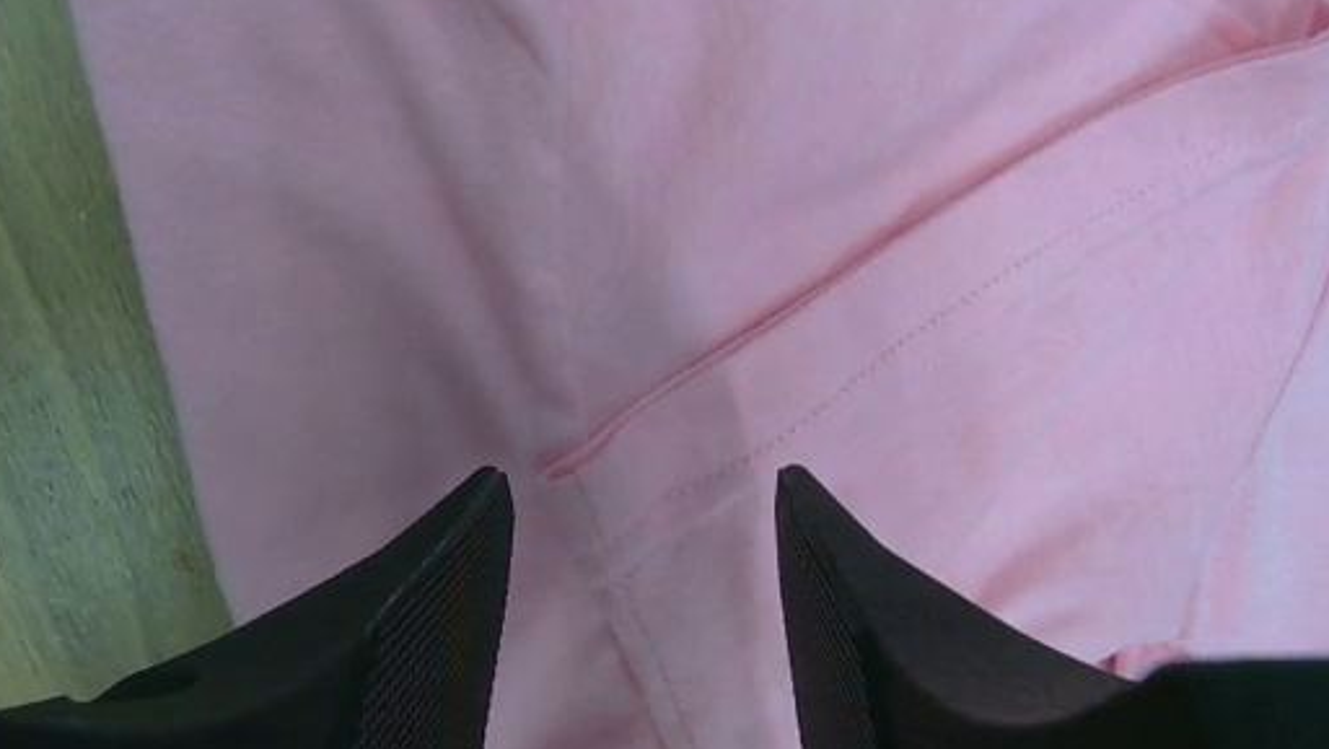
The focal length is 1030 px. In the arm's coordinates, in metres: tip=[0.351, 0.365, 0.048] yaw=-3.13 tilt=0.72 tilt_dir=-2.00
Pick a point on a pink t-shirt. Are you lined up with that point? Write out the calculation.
Pink t-shirt: pixel (879, 117)
Spot straight below the gripper: (599, 445)
Offset right in the picture ≈ 0.048 m
Offset up in the picture ≈ 0.051 m
Picture right, in the arm's axes = (cos(yaw), sin(yaw)) = (cos(-3.13), sin(-3.13)) = (-1.000, -0.012)
Picture up, in the arm's axes = (-sin(yaw), cos(yaw)) = (0.012, -1.000)
Move = offset right × picture right + offset up × picture up = 0.048 × (-1.000, -0.012) + 0.051 × (0.012, -1.000) = (-0.047, -0.052) m
New position = tip + move = (0.351, 0.365) + (-0.047, -0.052) = (0.304, 0.313) m
Distance to move = √((-0.047)² + (-0.052)²) = 0.070 m
Lined up (within 0.02 m)? 0.070 ≥ 0.02, so no
